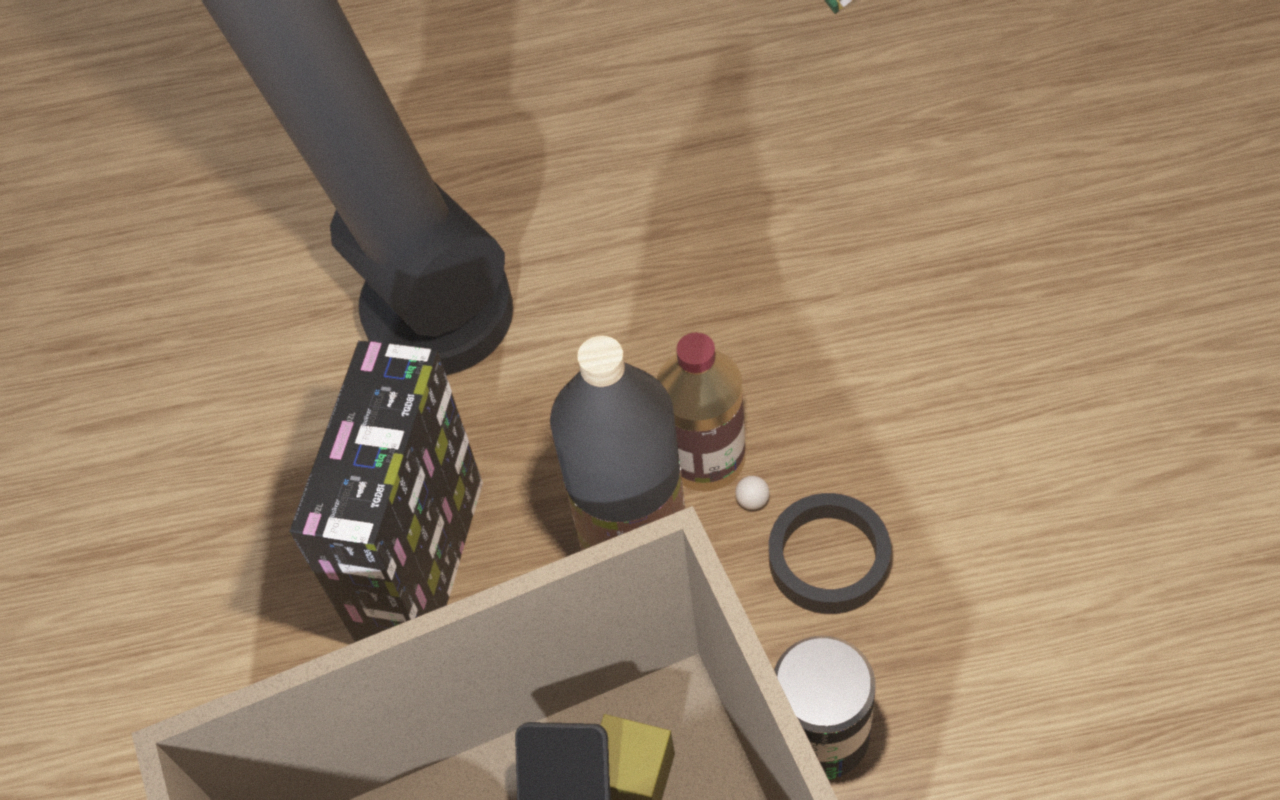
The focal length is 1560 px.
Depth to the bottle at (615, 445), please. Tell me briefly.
Roughly 3.5 ft from the viewpoint.
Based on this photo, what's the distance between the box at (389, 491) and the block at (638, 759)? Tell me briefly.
Around 0.9 ft, point to point.
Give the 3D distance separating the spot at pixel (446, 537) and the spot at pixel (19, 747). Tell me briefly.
Somewhere around 1.3 ft.
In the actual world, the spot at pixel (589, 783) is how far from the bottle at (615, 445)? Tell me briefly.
roughly 0.8 ft
